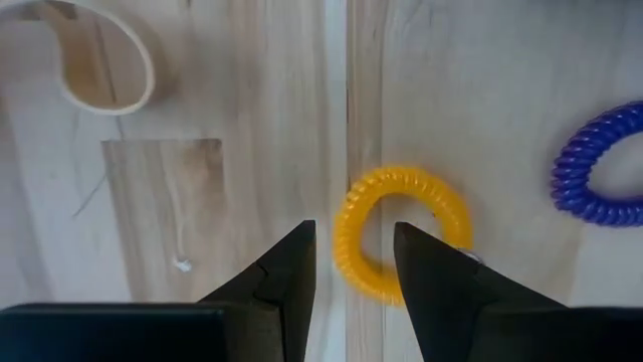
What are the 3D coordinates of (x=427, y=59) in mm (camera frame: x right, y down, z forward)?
(34, -41, 108)

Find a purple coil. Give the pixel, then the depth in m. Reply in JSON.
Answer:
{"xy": [600, 165], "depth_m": 0.114}

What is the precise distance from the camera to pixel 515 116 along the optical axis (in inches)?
4.39

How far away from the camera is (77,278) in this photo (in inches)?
5.22

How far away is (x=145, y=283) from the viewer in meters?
0.132

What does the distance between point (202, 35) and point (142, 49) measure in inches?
0.81

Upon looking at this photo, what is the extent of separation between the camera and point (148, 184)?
12.1 centimetres

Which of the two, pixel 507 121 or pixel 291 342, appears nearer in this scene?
pixel 291 342

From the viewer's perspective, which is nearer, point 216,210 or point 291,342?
point 291,342

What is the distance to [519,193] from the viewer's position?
0.389 ft

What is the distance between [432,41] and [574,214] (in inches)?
3.17

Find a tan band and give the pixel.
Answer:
[101,55]

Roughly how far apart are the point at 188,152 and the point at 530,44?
4.83 inches

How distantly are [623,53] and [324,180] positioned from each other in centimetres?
10.7

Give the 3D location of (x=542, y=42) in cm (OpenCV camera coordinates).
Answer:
(7.1, -4.6, 10.5)

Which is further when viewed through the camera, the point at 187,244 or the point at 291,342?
the point at 187,244

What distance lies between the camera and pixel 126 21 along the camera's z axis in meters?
0.107

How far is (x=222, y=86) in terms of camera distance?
0.112 metres

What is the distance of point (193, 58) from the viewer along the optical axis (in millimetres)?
109
